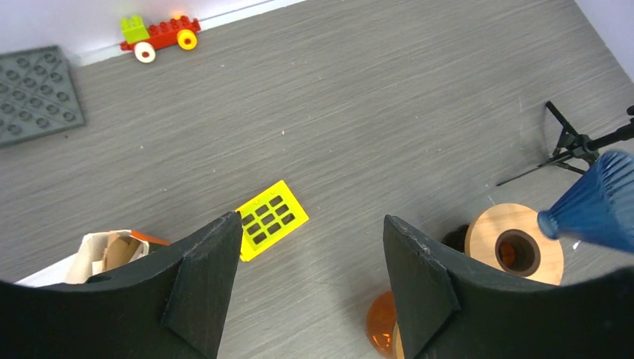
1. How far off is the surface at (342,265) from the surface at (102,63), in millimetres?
466
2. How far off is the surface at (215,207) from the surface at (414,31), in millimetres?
448
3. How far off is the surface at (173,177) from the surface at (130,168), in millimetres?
60
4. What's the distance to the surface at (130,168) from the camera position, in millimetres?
449
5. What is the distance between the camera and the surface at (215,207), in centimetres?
44.9
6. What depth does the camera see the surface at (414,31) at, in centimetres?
56.3
